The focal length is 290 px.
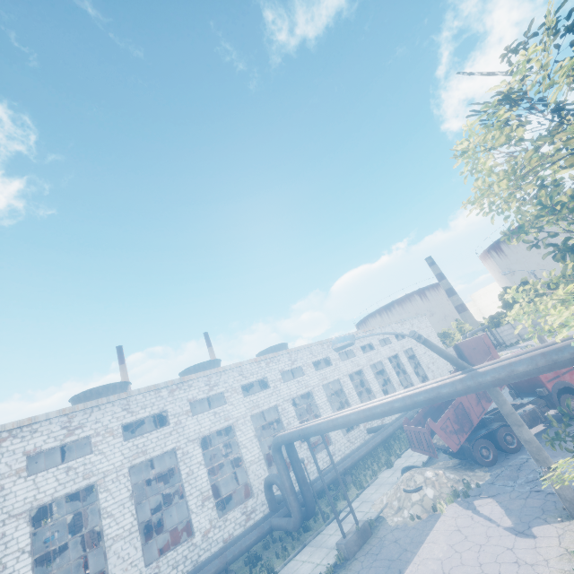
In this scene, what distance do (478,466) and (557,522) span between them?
236 inches

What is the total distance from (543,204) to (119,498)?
2253cm

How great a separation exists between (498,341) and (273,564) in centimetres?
5756

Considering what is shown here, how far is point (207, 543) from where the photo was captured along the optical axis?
699 inches

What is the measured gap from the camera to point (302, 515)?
14922 millimetres

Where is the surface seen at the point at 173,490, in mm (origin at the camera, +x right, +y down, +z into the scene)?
(-13045, 23358, 33000)

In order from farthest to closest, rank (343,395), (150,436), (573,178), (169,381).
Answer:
(343,395) → (169,381) → (150,436) → (573,178)

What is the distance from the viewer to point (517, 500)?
11.3m

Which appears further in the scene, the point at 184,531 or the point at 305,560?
the point at 184,531

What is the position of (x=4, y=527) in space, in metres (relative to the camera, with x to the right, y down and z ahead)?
(-13.49, 11.52, 13.73)

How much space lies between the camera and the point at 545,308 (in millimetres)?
4410

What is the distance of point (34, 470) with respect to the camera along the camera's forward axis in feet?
90.7

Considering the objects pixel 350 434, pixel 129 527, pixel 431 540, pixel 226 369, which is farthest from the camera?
pixel 350 434

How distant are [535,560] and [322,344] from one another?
24.6 m

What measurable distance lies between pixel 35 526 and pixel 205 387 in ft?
73.8

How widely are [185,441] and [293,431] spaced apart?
31.9ft

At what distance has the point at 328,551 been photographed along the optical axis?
13.4 m

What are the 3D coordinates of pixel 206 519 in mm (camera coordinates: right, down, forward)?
(-5131, 14876, 18344)

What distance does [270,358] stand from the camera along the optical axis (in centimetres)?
2767

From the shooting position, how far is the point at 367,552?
1209 cm

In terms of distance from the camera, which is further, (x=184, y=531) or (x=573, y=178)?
(x=184, y=531)

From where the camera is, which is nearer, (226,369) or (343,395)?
(226,369)

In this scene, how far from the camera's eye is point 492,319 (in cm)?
6075
